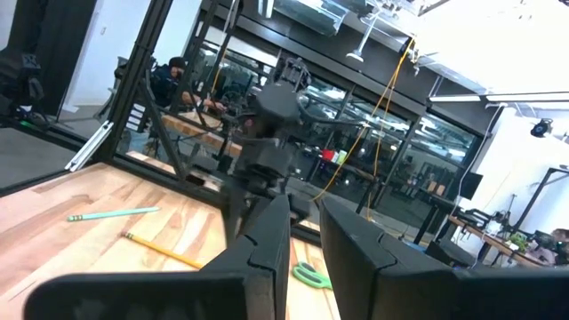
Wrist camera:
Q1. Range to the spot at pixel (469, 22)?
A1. Roughly 3.06m.

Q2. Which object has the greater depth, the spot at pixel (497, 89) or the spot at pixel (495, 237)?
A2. The spot at pixel (497, 89).

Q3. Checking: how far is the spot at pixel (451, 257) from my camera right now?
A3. Roughly 3.07m.

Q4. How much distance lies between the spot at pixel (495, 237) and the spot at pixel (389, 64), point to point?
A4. Roughly 2.69m.

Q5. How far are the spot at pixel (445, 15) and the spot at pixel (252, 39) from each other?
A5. Roughly 2.50m.

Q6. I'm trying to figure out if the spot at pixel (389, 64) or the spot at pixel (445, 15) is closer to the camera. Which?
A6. The spot at pixel (445, 15).

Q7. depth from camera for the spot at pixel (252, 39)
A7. Roughly 4.25m.

